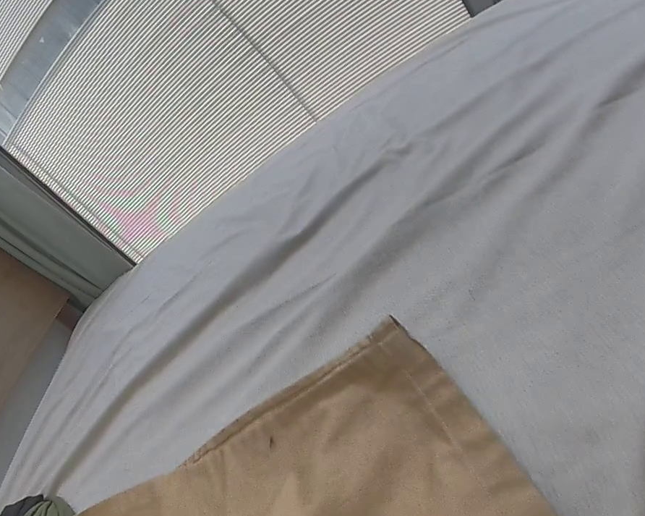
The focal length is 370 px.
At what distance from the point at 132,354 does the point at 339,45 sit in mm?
957

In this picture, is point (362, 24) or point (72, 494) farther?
point (362, 24)

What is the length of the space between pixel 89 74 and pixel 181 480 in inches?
45.81

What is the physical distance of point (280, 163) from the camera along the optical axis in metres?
0.87

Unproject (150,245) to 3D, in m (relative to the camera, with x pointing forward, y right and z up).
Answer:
(1.220, -0.589, 0.059)

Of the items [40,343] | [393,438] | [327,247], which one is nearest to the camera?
[393,438]

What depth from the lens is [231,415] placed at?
329mm

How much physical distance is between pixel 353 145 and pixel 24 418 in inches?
44.25

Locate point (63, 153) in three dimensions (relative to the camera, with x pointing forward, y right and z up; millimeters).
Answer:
(1041, -809, 376)

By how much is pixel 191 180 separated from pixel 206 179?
4.7 cm

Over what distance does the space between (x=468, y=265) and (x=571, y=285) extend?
0.08 m

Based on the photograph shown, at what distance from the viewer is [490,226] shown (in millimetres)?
315

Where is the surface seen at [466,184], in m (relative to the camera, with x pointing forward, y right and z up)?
(0.377, 0.143, 0.075)

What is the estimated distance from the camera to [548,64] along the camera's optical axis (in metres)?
0.46

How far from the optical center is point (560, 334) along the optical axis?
0.21m

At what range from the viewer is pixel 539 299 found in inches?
9.37

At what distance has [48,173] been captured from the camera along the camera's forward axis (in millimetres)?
1058

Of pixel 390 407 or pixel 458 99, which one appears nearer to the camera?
pixel 390 407

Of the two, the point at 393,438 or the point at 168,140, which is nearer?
the point at 393,438

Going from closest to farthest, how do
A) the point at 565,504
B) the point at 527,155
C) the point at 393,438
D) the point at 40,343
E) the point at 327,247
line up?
the point at 565,504 → the point at 393,438 → the point at 527,155 → the point at 327,247 → the point at 40,343

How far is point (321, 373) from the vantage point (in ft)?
0.98

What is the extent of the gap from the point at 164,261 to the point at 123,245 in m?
0.42

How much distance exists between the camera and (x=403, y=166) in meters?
0.48
